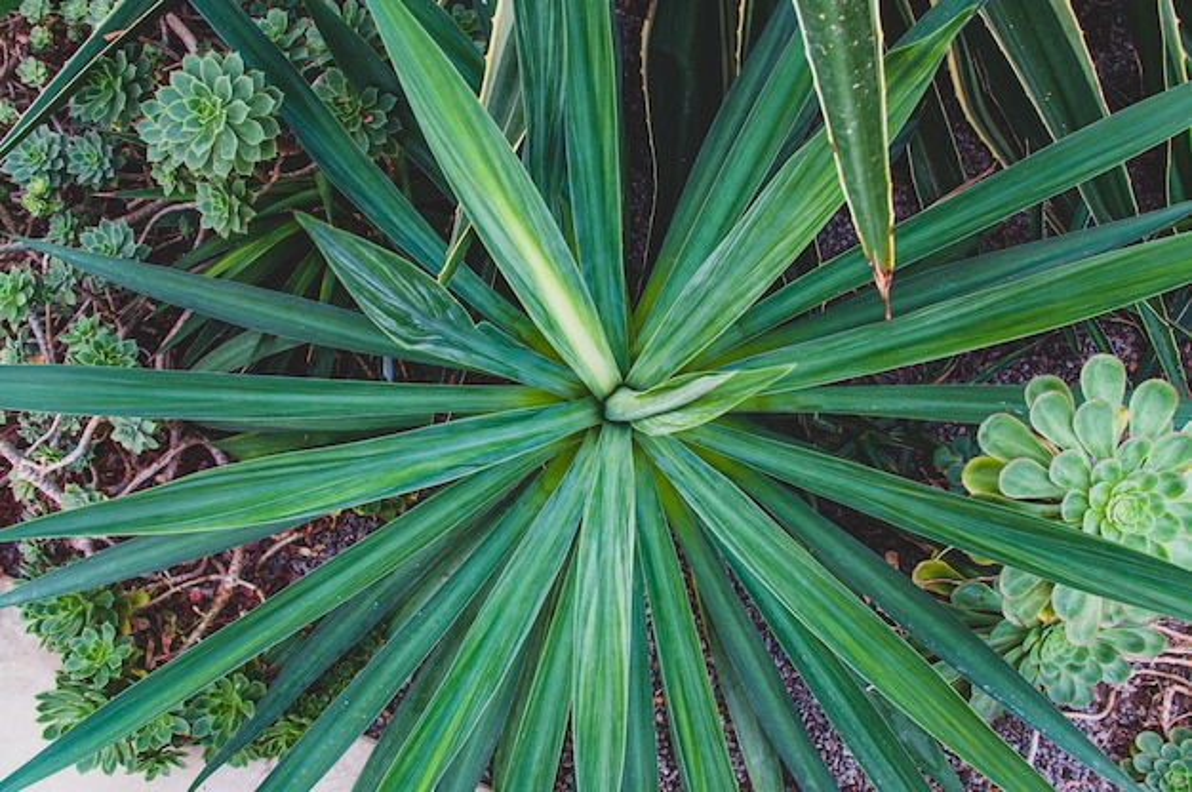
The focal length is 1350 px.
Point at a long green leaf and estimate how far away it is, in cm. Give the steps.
Position in the image: (238, 305)
Edge pixels: (29, 244), (444, 362)
Span in the image = √((444 − 29)² + (362 − 244)²) = 431 px
Physical span ≈ 31.4 cm
Depth = focal length × physical span ÷ span in the image = 1350 × 31.4 ÷ 431 = 98.4 cm
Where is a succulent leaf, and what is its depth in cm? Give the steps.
Position in the image: (1010, 440)
Edge pixels: (981, 427), (1050, 457)
Span in the image = √((1050 − 981)² + (457 − 427)²) = 75 px
Physical span ≈ 5.2 cm
Depth = focal length × physical span ÷ span in the image = 1350 × 5.2 ÷ 75 = 93.6 cm
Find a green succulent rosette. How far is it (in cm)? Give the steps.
Position in the image: (1074, 657)
Edge pixels: (994, 646), (1162, 650)
Span in the image = √((1162 − 994)² + (650 − 646)²) = 168 px
Physical span ≈ 12.7 cm
Depth = focal length × physical span ÷ span in the image = 1350 × 12.7 ÷ 168 = 102.1 cm
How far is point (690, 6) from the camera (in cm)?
105.6
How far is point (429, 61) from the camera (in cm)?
76.4
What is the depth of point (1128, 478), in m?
0.906
